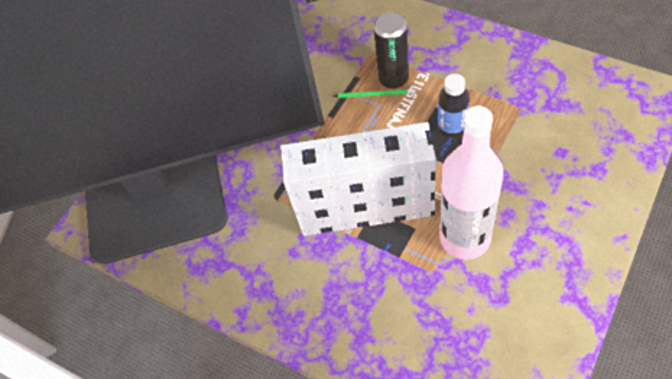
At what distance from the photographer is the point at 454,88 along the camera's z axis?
3.286ft

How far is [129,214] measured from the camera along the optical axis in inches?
42.65

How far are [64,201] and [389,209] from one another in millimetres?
1591

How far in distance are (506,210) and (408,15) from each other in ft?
1.431

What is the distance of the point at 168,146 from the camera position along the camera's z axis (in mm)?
979

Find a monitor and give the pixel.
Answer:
(64, 90)

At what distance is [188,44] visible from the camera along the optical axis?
825 millimetres

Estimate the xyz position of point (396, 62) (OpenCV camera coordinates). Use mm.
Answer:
(100, -206, 1098)

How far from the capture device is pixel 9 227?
87.57 inches

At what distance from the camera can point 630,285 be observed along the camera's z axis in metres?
1.874

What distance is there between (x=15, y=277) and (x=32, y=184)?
1.316 meters

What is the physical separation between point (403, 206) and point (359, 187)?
0.095m

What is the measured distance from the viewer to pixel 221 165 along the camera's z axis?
1.122 metres

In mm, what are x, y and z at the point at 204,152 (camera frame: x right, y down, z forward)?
(-195, -55, 1011)

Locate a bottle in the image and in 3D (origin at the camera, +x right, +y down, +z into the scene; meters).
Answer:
[470,190], at (0.165, 0.001, 0.820)

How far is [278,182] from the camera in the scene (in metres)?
1.092
